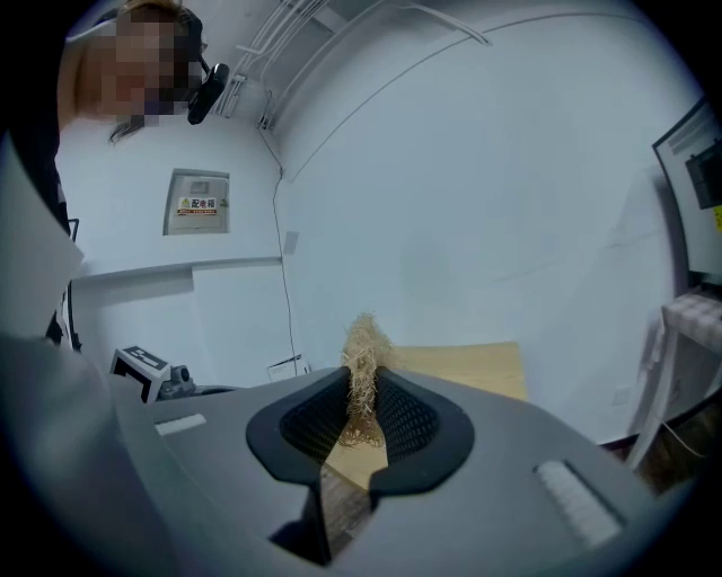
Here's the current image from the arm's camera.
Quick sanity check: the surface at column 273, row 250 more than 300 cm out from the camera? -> No
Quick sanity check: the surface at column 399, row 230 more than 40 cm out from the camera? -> Yes
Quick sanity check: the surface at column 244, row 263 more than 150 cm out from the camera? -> No
